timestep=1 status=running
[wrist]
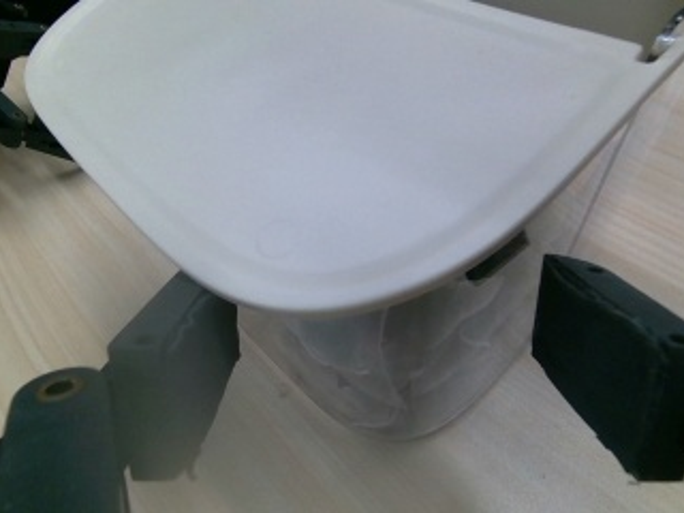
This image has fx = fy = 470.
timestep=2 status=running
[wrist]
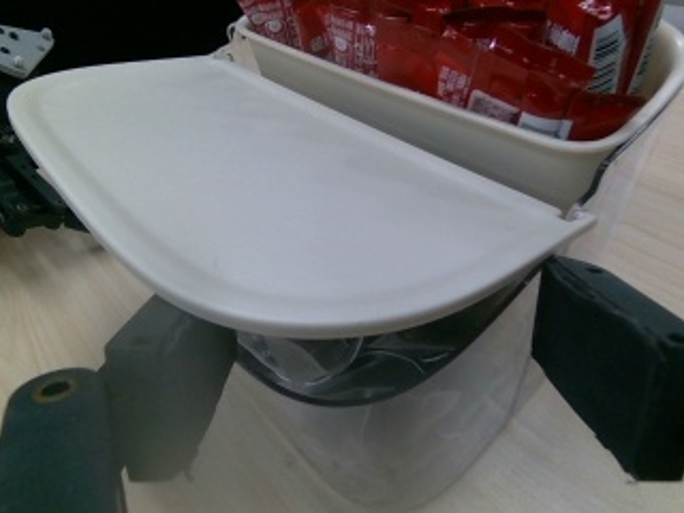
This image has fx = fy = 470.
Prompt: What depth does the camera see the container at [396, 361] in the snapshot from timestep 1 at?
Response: Roughly 112 millimetres.

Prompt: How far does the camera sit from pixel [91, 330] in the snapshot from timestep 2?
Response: Roughly 275 millimetres.

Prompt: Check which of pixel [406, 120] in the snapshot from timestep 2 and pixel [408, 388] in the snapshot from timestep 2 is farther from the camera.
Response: Pixel [406, 120] in the snapshot from timestep 2.

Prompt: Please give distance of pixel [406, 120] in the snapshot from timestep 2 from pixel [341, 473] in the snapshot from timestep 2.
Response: Roughly 117 millimetres.

